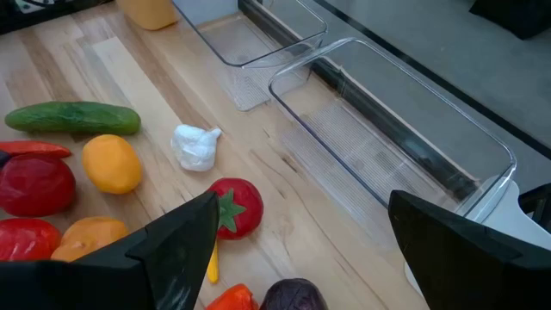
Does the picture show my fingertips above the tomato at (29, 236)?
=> yes
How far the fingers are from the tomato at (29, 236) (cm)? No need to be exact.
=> 29
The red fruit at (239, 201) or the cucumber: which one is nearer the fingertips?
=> red fruit
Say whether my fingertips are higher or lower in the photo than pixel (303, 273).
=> higher
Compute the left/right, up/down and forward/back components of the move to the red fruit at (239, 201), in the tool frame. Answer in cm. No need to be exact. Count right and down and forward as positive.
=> -5, 8, 15
